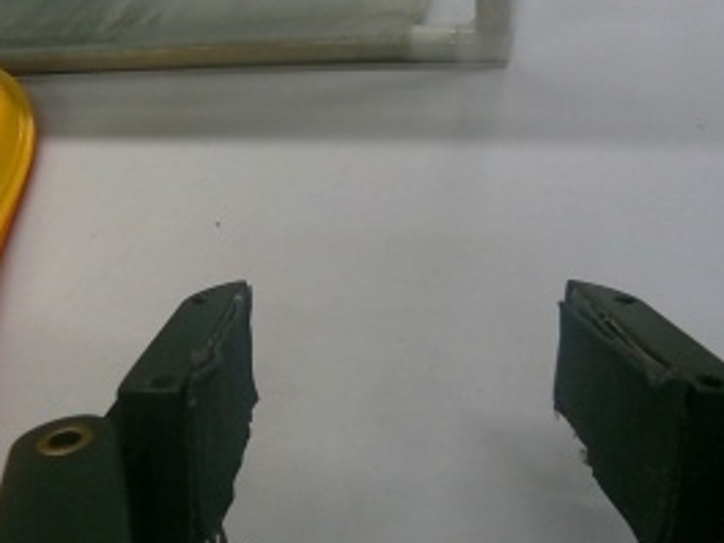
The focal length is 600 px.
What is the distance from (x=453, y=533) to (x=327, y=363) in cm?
4.8

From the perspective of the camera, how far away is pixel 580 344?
0.090m

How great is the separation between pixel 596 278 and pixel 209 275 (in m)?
0.102

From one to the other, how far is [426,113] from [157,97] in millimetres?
105

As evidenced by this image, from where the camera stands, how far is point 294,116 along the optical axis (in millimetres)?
206

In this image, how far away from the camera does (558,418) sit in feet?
0.414

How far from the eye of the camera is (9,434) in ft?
0.479

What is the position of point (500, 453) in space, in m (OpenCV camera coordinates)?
(0.029, 0.038, 0.124)

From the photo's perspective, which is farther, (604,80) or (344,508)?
(604,80)

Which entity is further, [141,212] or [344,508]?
[141,212]

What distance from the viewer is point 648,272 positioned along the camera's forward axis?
0.145 meters

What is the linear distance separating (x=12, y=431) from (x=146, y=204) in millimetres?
78

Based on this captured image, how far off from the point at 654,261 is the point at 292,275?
0.092 metres

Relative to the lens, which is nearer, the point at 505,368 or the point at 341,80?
the point at 505,368

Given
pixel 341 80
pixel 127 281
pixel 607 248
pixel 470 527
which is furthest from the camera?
pixel 341 80

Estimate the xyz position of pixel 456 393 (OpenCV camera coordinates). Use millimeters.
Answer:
(21, 27, 134)

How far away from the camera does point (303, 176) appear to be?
0.187 meters

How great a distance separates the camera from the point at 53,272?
0.588ft

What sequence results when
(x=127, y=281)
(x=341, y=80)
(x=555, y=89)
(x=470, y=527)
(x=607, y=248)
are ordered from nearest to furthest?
(x=470, y=527)
(x=607, y=248)
(x=127, y=281)
(x=555, y=89)
(x=341, y=80)

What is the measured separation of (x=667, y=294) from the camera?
140 mm

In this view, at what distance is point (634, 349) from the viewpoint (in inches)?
3.07

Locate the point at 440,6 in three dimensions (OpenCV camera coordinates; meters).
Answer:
(0.030, -0.101, 0.232)

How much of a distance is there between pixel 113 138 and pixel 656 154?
18.0 centimetres
